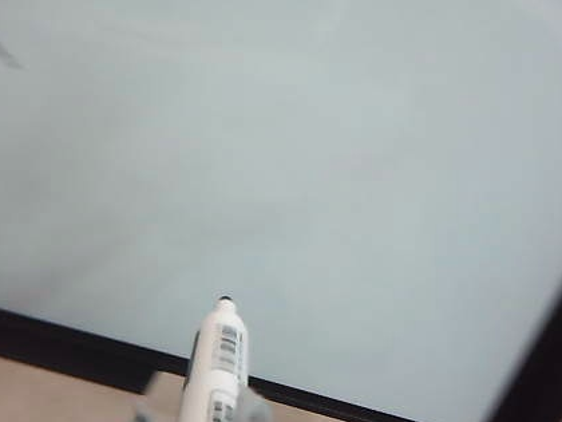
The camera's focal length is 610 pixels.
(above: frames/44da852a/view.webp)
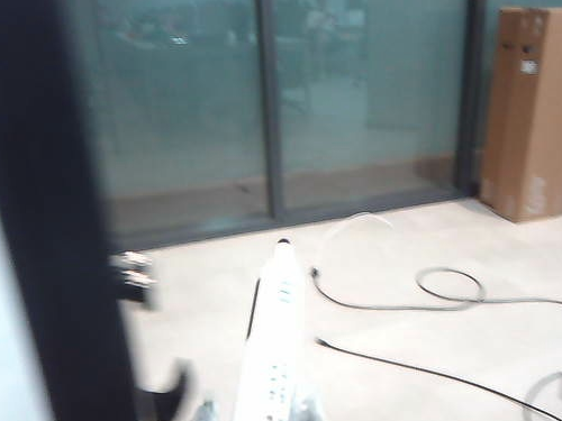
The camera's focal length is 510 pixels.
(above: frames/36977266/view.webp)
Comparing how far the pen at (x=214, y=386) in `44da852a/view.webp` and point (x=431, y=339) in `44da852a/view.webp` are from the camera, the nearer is the pen at (x=214, y=386) in `44da852a/view.webp`.
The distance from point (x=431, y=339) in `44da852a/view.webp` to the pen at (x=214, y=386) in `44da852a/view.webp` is 11.2 inches.
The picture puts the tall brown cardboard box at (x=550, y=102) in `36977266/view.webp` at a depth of 91.4 inches.
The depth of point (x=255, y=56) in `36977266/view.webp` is 83.0 inches.
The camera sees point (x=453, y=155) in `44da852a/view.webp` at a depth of 12.4 inches.
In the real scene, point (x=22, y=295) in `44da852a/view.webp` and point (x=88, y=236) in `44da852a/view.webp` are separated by 2.9 inches, point to point.
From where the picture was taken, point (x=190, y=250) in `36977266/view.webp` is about 89.1 inches away.
